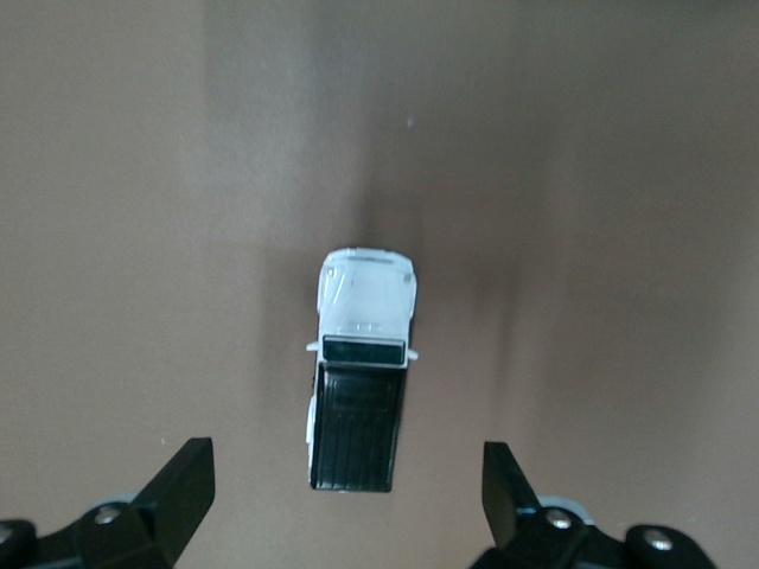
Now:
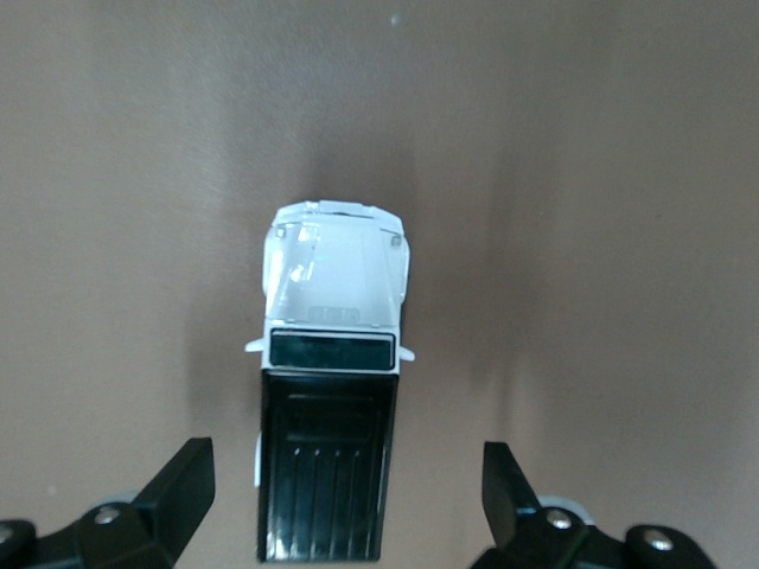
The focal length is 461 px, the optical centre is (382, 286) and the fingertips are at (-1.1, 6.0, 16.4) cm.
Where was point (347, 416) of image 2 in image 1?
[376, 394]
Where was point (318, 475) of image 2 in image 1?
[352, 433]
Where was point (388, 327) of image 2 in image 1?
[400, 336]
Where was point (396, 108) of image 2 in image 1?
[411, 181]
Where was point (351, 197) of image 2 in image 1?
[378, 242]
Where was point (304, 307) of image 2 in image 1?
[344, 322]
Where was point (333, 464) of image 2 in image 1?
[362, 426]
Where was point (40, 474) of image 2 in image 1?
[154, 430]
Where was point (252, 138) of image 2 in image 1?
[309, 202]
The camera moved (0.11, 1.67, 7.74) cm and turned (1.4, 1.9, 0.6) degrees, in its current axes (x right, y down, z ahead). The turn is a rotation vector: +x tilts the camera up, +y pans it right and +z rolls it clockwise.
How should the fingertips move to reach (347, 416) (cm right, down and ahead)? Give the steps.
Match in image 1: (376, 394)
Lens distortion: small
Without the rotation = (376, 394) rotated by (-1.4, -1.9, -0.6) degrees = (362, 406)
Shift in x = 362 - 347 = 15 px
Pixels from centre = 362 - 382 = -20 px
Depth = (focal length · move right - pixels from centre · move ahead) / shift = (461 · 0.11 - (-20) · 7.74) / 15 = (50.71 - (-154.8)) / 15 = 205.51 / 15 = 13.7 cm
Right of the camera = (x - centre x) · depth / focal length = (347 - 382) · 13.7 / 461 = -1.0 cm
Down from the camera = (y - centre y) · depth / focal length = (416 - 286) · 13.7 / 461 = 3.9 cm
From the fingertips = (right, down, depth) - fingertips = (-1.0, 3.9, 13.7) - (-1.1, 6.0, 16.4) = (0.1, -2.1, -2.7) cm
Would closing now pinch that exact spot? no
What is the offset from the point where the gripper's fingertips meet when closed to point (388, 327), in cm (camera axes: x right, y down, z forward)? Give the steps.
Match in image 1: (400, 336)
Lens distortion: small
Without the rotation = (400, 336) rotated by (-1.4, -1.9, -0.6) degrees = (385, 347)
Shift in y = 347 - 327 = 20 px
Pixels from centre = 347 - 286 = 61 px
Depth = (focal length · move down - pixels from centre · move ahead) / shift = (461 · 1.67 - 61 · 7.74) / 20 = (769.87 - 472.14) / 20 = 297.73 / 20 = 14.9 cm
Right of the camera = (x - centre x) · depth / focal length = (388 - 382) · 14.9 / 461 = 0.2 cm
Down from the camera = (y - centre y) · depth / focal length = (327 - 286) · 14.9 / 461 = 1.3 cm
From the fingertips = (right, down, depth) - fingertips = (0.2, 1.3, 14.9) - (-1.1, 6.0, 16.4) = (1.3, -4.7, -1.5) cm
Would closing now pinch that exact spot? no
